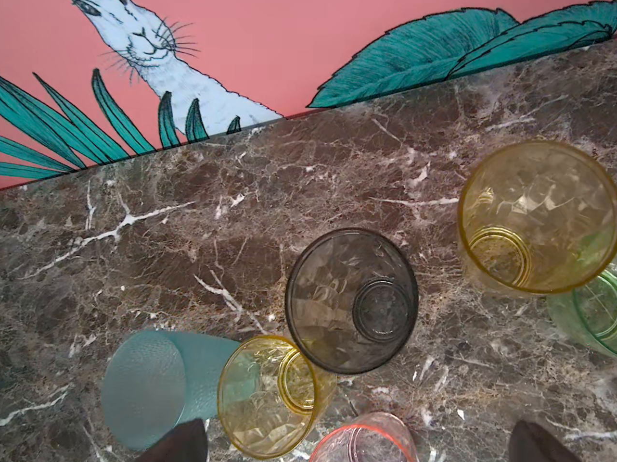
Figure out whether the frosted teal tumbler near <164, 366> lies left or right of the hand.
I'd say left.

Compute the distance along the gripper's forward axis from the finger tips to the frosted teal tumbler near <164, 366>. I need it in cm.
The frosted teal tumbler near <164, 366> is 12.0 cm ahead.

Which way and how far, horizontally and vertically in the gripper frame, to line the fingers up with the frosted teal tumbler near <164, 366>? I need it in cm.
Aligning the claw with the frosted teal tumbler near <164, 366> in the end effector's frame takes 14.5 cm left and 9.3 cm down.

